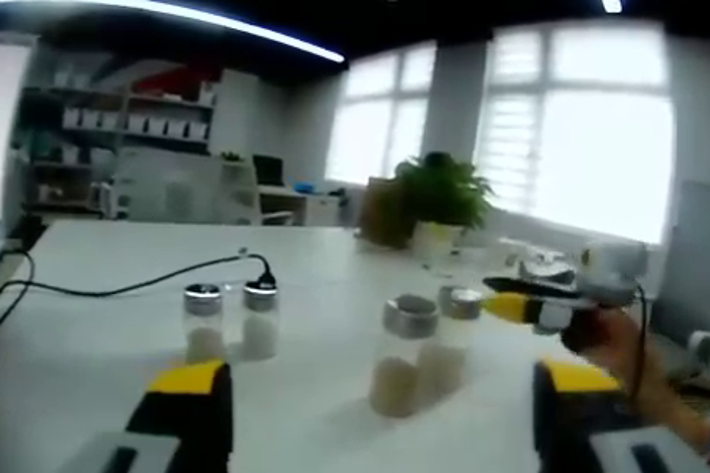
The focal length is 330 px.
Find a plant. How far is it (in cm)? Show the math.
Location: (443, 190)
Edge pixels: (399, 190), (490, 190)
Size in the image = 490 - 399 = 91 px
True size ≈ 32.2 cm
Distance from the camera = focal length * true size / size in the image = 330 * 32.2 / 91 = 116.8 cm
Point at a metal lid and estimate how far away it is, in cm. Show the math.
Location: (409, 316)
Edge pixels: (384, 316), (437, 316)
Size in the image = 437 - 384 = 53 px
True size ≈ 5.0 cm
Distance from the camera = focal length * true size / size in the image = 330 * 5.0 / 53 = 31.1 cm
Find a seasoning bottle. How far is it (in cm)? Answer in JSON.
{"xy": [203, 297], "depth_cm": 30.4}
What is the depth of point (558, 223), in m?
2.277
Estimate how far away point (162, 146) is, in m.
3.922
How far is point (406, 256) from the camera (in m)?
1.136
